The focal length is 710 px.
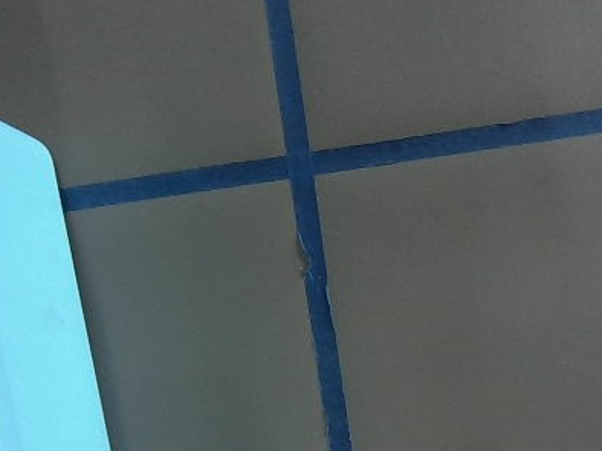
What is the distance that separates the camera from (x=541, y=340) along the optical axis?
0.973ft

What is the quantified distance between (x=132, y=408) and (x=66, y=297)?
59 millimetres

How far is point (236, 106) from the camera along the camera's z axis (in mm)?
307

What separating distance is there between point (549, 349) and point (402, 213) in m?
0.087

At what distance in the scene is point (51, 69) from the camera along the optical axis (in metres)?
0.313

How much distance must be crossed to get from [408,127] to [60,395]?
0.569 feet

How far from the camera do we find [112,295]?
0.310 meters

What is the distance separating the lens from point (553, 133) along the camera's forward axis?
29.6 cm

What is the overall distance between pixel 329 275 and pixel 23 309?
0.121 m

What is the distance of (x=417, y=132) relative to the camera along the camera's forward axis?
0.988ft

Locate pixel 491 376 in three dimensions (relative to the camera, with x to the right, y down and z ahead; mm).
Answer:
(82, 66, 298)

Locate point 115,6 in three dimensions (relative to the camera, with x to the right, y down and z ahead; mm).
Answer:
(-78, -92, 311)

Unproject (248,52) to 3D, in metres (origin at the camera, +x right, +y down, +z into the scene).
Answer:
(-0.022, -0.073, 0.306)

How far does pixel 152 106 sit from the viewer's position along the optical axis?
12.18 inches

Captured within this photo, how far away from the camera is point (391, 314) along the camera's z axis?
302mm

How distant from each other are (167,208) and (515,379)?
6.60 inches

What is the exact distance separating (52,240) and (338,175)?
118 millimetres

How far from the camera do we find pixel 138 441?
310 mm
